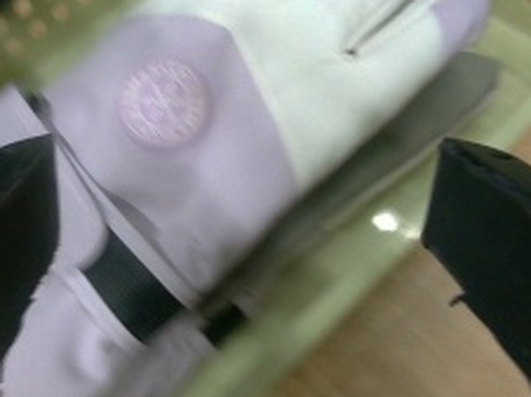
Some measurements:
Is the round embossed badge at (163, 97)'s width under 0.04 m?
Yes

